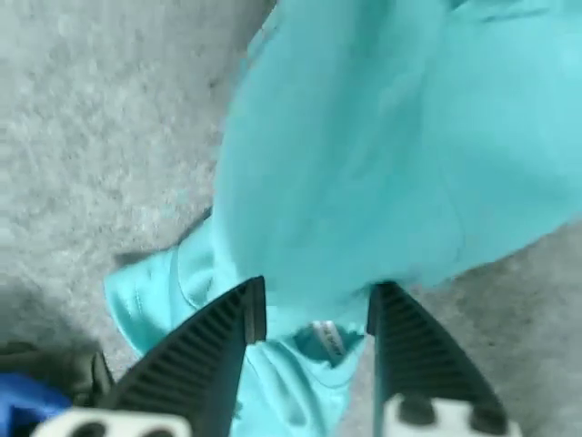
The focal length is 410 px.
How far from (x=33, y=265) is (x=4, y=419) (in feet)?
0.26

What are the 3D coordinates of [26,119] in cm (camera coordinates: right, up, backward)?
(-12.9, 4.8, -20.1)

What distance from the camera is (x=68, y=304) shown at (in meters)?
0.23

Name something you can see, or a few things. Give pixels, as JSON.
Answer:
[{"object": "teal shirt", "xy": [365, 164]}]

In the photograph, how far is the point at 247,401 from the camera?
0.778 ft

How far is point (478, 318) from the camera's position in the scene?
0.716 feet

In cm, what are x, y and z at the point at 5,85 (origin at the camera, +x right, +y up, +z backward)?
(-13.7, 6.4, -19.7)

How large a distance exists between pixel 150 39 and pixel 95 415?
0.544ft

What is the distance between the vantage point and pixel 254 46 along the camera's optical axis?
0.18 metres

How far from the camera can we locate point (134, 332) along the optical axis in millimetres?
212

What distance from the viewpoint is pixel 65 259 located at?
22.1cm

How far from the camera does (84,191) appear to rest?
210mm

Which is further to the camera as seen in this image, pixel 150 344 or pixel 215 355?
pixel 150 344

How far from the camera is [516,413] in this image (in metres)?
0.23

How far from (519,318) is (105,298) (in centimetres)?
22.2

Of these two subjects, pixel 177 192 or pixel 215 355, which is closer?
pixel 215 355

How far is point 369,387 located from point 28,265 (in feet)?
0.66

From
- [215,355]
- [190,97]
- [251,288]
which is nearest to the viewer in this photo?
[215,355]
